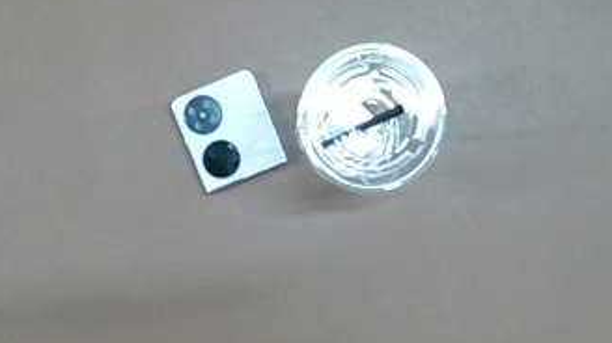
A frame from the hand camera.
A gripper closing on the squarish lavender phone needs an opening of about 7 cm.
